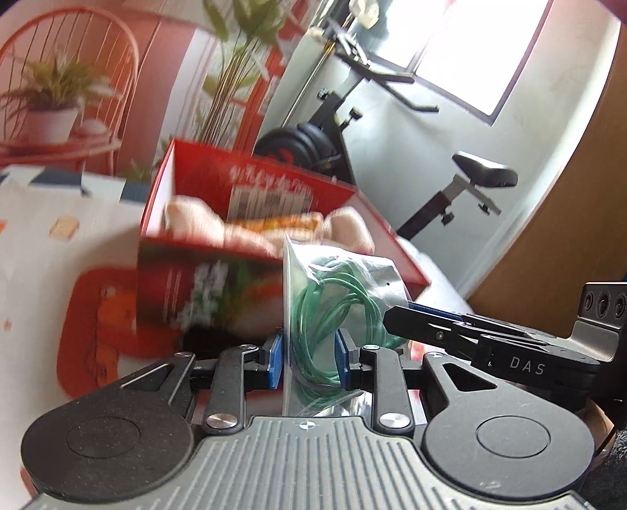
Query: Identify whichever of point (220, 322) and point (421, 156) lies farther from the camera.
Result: Point (421, 156).
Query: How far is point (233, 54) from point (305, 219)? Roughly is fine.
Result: About 65 centimetres.
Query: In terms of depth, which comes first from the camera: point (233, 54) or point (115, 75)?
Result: Point (115, 75).
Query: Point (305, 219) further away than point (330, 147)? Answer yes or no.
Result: No.
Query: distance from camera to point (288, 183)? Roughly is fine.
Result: About 44 centimetres.
